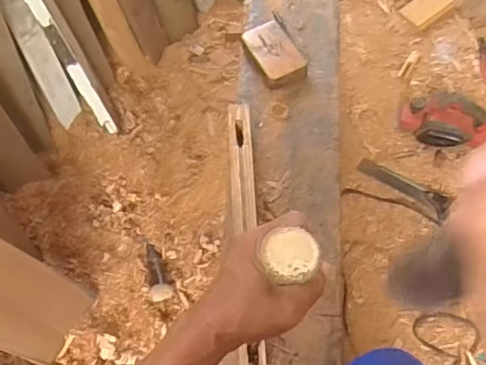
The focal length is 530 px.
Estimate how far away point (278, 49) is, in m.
0.92
